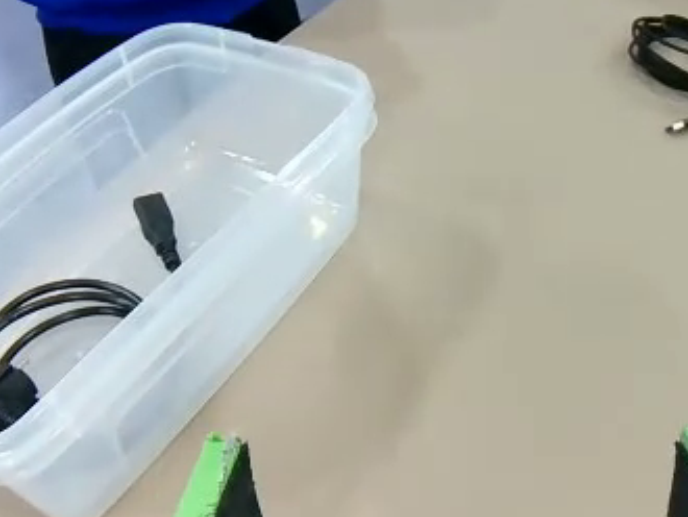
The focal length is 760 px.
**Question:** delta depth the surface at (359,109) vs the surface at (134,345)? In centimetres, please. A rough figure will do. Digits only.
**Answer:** 11

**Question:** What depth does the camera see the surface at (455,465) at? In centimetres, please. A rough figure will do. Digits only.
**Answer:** 40

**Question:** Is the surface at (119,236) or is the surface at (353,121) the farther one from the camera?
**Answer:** surface at (119,236)

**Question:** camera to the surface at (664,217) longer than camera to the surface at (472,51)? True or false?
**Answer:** false

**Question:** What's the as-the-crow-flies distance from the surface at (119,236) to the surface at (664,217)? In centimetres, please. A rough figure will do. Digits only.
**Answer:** 40

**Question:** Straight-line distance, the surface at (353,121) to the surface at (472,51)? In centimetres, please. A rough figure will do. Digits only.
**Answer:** 31

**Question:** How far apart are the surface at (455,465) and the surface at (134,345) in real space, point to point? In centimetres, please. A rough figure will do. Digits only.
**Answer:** 18

